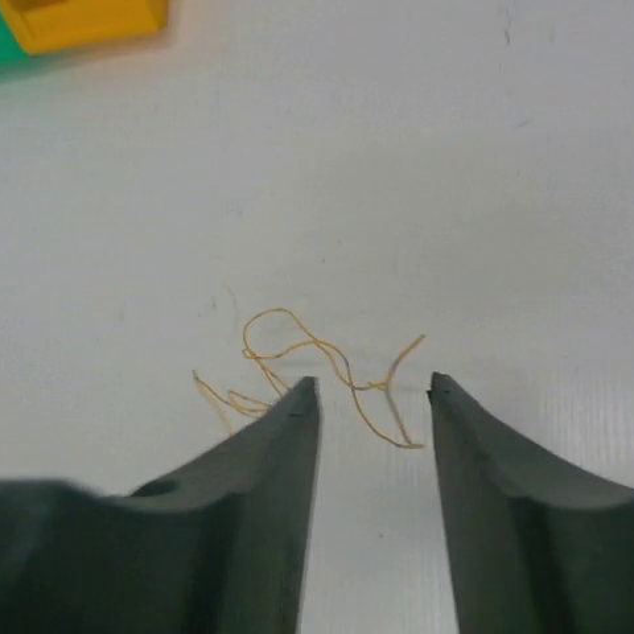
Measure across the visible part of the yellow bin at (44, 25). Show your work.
Physical size ≈ 12.2 cm
Opposite edges: (9, 27), (161, 27)
Size in the image = 161 − 9 = 152 px
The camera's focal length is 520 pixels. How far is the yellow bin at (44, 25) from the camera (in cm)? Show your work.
Distance = focal length × physical size / size in the image = 520 × 12.2 / 152 = 41.7 cm
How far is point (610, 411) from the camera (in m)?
0.29
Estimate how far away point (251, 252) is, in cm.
36.8
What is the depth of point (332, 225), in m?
0.36
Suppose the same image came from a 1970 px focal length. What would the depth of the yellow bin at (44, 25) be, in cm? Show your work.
Distance = focal length × physical size / size in the image = 1970 × 12.2 / 152 = 158.1 cm
